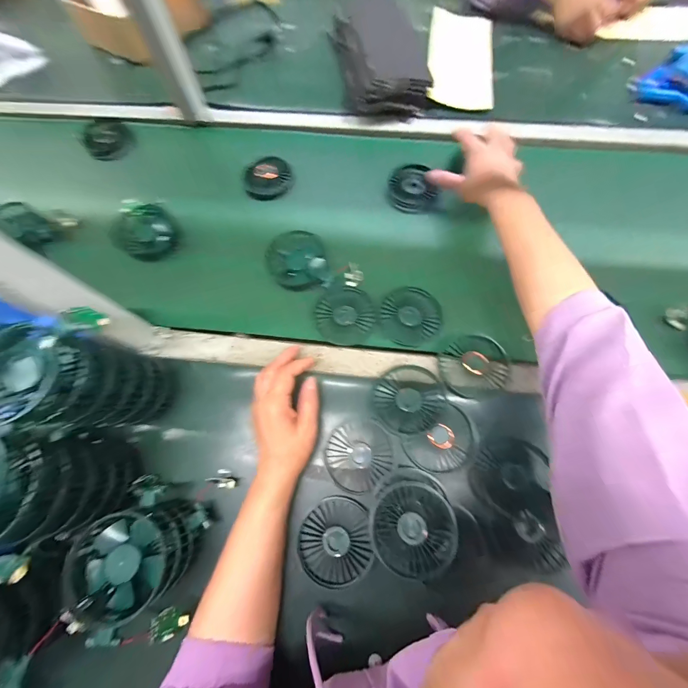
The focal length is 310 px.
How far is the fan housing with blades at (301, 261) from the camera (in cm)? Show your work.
Edge pixels: (265, 260), (327, 260)
Physical size ≈ 9.1 cm
Size in the image = 327 - 265 = 62 px
Depth = focal length · physical size / size in the image = 310 · 9.1 / 62 = 45.5 cm
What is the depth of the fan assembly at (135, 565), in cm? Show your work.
Edge pixels: (64, 611), (198, 504)
Physical size ≈ 17.6 cm
Size in the image = √((198 - 64)² + (611 - 504)²) = 171 px
Depth = focal length · physical size / size in the image = 310 · 17.6 / 171 = 31.9 cm
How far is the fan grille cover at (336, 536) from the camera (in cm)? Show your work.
Edge pixels: (335, 496), (335, 588)
Physical size ≈ 10.4 cm
Size in the image = 588 - 496 = 92 px
Depth = focal length · physical size / size in the image = 310 · 10.4 / 92 = 35.0 cm
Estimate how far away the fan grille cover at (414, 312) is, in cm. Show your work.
Edge pixels: (379, 316), (442, 316)
Physical size ≈ 8.9 cm
Size in the image = 442 - 379 = 63 px
Depth = focal length · physical size / size in the image = 310 · 8.9 / 63 = 43.8 cm
